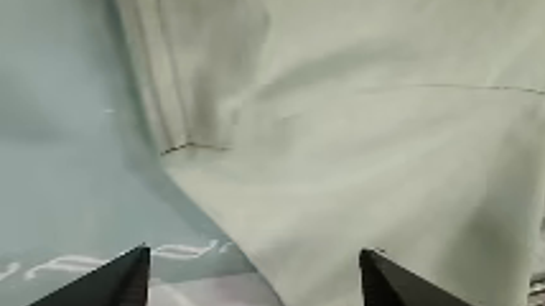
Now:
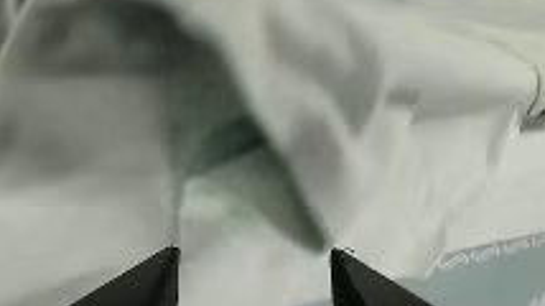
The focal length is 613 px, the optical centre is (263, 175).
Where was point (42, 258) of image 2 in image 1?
out of view
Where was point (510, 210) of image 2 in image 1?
out of view
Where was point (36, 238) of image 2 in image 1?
out of view
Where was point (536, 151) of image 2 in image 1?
out of view
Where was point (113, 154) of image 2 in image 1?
out of view
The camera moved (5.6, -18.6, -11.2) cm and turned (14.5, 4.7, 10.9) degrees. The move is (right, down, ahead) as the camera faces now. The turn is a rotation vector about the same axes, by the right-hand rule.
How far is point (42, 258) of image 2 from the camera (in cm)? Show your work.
Same point in image 1: out of view, so can't triangulate
Depth by eye ≈ 20.1 cm
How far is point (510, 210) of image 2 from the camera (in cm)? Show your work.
Same point in image 1: out of view, so can't triangulate
Depth by eye ≈ 37.5 cm
